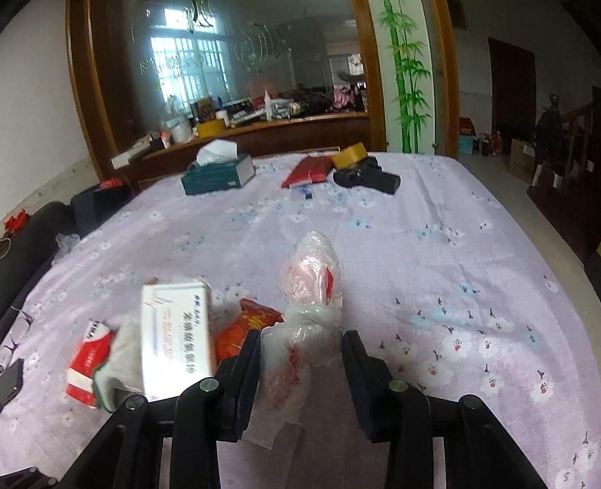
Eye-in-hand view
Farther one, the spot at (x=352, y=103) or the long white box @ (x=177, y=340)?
The spot at (x=352, y=103).
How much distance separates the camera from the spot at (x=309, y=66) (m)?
0.77 m.
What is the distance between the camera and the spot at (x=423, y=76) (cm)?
69 cm.
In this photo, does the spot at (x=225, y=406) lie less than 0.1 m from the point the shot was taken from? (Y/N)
Y.
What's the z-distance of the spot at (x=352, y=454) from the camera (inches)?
4 in.
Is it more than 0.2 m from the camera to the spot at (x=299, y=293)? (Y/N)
N.
